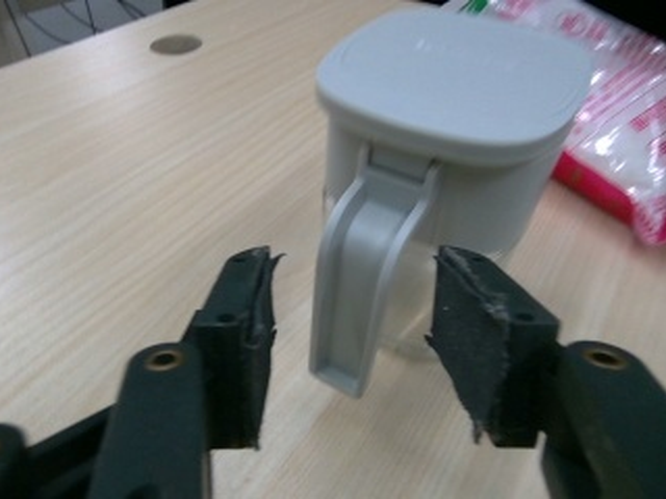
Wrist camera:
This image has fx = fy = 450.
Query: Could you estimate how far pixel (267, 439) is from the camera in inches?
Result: 6.7
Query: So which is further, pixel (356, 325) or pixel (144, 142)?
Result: pixel (144, 142)
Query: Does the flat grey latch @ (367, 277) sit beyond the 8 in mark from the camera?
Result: No
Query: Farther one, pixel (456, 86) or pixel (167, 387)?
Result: pixel (456, 86)
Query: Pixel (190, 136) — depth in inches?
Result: 12.5
